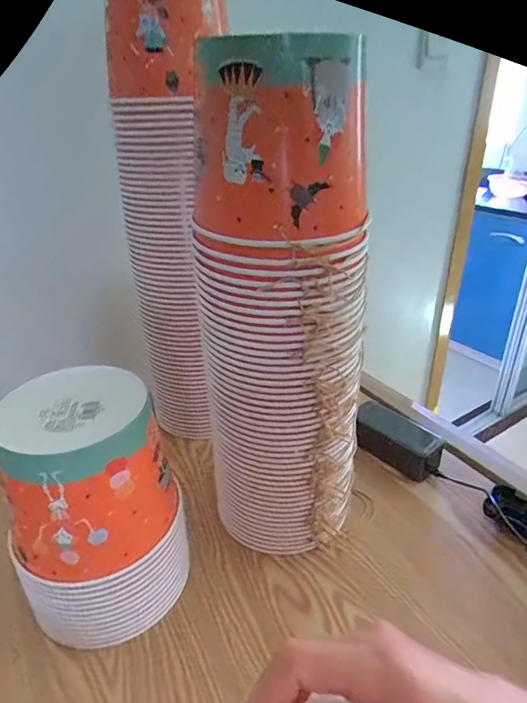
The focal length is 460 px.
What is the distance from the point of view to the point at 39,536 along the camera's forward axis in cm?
37.9

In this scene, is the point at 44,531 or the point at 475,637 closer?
the point at 44,531

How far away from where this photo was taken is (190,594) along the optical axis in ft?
1.589

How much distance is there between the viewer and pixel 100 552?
1.277 feet

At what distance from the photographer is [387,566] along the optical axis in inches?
19.99

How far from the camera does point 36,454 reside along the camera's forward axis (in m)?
0.347

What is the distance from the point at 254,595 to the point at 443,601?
194 millimetres

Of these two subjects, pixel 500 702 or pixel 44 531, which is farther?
pixel 44 531

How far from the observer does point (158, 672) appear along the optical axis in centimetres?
41.9

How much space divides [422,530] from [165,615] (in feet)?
1.008

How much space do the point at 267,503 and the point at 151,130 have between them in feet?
1.449

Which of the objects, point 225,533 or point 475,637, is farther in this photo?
point 225,533

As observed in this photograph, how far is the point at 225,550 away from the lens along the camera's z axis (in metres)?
0.531

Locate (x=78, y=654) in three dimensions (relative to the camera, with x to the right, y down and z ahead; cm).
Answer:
(-17.3, 28.3, 43.0)

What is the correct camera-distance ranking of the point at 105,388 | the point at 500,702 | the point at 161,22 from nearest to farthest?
1. the point at 500,702
2. the point at 105,388
3. the point at 161,22

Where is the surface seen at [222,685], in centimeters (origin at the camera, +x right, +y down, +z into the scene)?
(-3.6, 29.6, 40.8)

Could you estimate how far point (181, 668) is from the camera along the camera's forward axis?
1.380 feet

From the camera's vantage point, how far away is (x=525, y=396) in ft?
6.892

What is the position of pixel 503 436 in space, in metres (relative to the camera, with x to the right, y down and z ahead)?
(0.994, 0.354, 1.905)

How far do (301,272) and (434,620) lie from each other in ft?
1.206

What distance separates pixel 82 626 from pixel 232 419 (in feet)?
0.792

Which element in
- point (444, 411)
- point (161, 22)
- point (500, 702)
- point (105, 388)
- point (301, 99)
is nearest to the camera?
point (500, 702)

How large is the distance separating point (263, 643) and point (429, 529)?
9.40 inches
